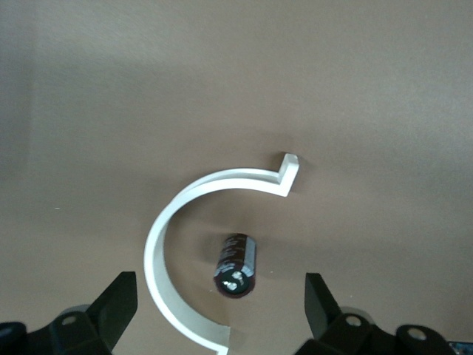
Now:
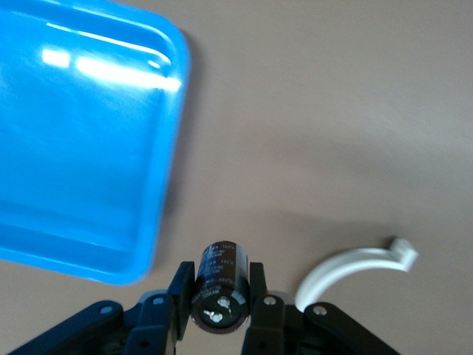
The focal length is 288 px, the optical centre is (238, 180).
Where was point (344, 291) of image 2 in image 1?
[218, 229]
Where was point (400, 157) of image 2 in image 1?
[285, 24]
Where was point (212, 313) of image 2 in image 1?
moved
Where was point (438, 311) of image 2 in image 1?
[350, 267]
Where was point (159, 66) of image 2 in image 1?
out of view
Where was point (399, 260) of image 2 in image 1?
[279, 181]
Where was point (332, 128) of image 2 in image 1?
out of view
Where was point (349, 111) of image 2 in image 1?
out of view
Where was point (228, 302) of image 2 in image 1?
moved
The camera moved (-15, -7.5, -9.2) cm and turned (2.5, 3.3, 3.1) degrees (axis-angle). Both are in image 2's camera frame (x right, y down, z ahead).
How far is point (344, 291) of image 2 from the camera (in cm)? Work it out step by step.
Match in image 1: (218, 229)
Lens distortion: small
Corrected for the turn = (218, 229) rotated by (-2.5, -3.3, -3.1) degrees = (204, 244)
Shift in x = 204 - 344 = -140 px
Pixels from centre = 204 - 238 = -34 px
Depth = (focal length * move right - pixels from centre * move ahead) / shift = (288 * (-15) - (-34) * (-9.2)) / (-140) = (-4320 - 312.8) / (-140) = -4632.8 / (-140) = 33.1 cm
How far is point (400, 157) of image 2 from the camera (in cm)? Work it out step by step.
Match in image 1: (285, 24)
Lens distortion: small
Corrected for the turn = (285, 24) rotated by (-2.5, -3.3, -3.1) degrees = (259, 39)
Shift in x = 259 - 400 = -141 px
Pixels from centre = 259 - 238 = 21 px
Depth = (focal length * move right - pixels from centre * move ahead) / shift = (288 * (-15) - 21 * (-9.2)) / (-141) = (-4320 - (-193.2)) / (-141) = -4126.8 / (-141) = 29.3 cm
